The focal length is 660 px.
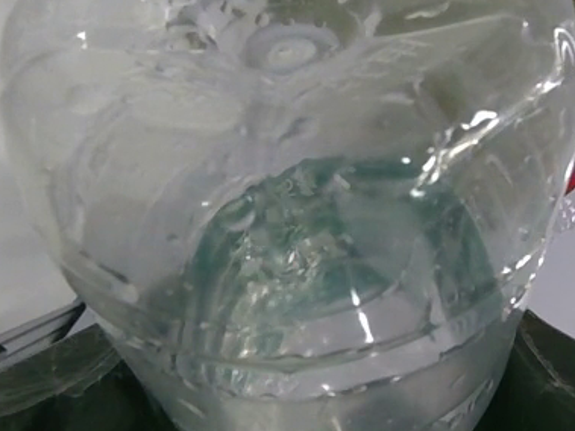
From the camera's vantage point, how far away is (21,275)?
1.791 feet

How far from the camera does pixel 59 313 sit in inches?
29.85

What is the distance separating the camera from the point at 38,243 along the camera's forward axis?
1.723 feet

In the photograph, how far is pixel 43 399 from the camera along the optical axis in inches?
3.02

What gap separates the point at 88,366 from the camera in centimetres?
9.1

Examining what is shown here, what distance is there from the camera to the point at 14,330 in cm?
63.4

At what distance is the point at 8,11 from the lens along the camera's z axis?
0.922ft
